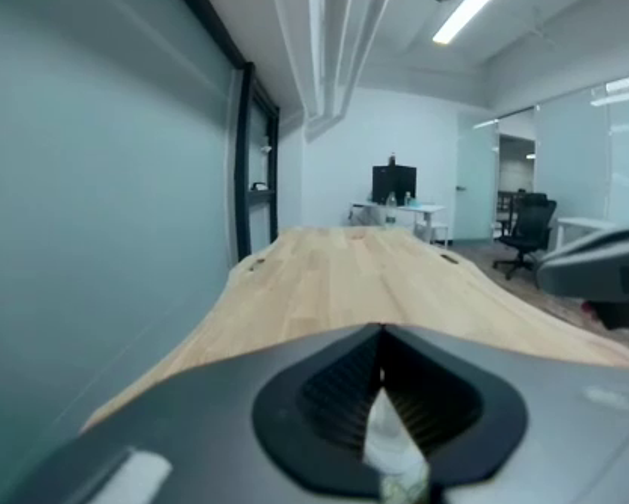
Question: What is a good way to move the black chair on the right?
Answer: Push it gently by the backrest.

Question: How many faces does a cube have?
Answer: Six faces

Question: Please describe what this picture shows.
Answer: A camera looks past dark gripper parts along a light wooden table in an office with glass walls, a black chair and a white desk at the back.

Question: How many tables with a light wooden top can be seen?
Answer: There is one table with a light wooden top.

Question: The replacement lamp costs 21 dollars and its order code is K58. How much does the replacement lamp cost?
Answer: The replacement lamp costs 21 dollars.

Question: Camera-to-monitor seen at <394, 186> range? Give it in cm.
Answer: 234 centimeters

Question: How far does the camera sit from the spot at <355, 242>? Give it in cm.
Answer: 105 centimeters

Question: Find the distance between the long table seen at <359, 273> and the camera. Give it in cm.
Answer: 68 centimeters

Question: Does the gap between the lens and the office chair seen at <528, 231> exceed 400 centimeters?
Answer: nope

